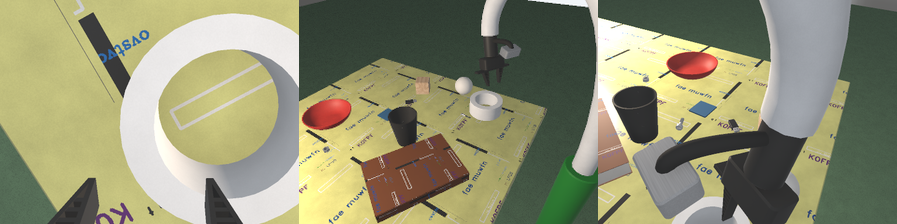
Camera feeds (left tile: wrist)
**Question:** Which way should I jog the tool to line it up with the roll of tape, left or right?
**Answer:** Right.

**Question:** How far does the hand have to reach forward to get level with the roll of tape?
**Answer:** Approx. 0.054m.

